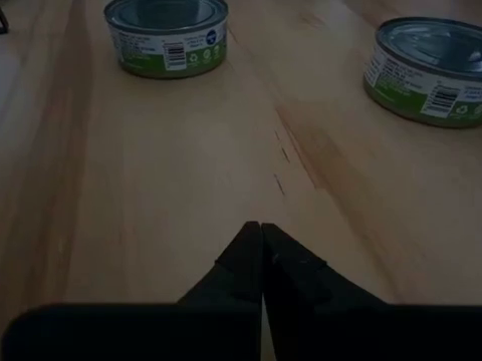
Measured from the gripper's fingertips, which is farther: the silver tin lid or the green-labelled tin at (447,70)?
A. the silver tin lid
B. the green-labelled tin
A

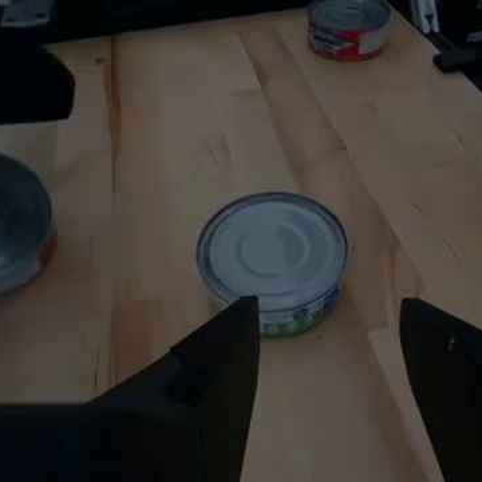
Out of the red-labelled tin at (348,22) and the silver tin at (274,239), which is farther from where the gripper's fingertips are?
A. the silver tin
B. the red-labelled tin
B

